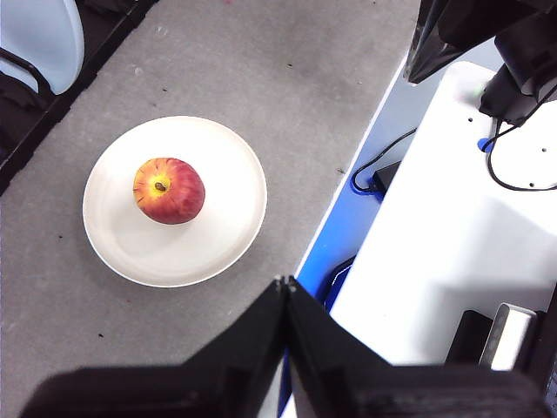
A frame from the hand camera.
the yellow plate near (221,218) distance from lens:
0.451 meters
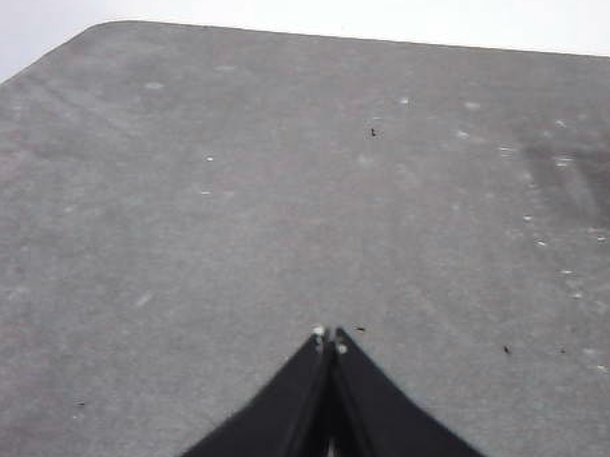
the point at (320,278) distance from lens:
0.341 meters
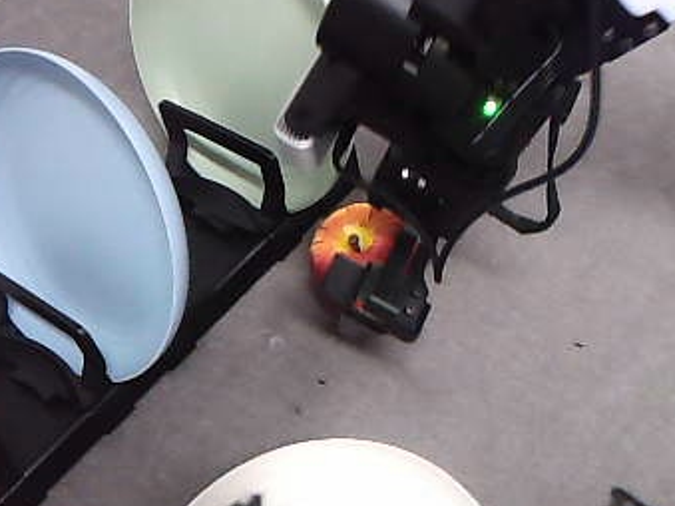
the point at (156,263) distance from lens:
0.534 meters
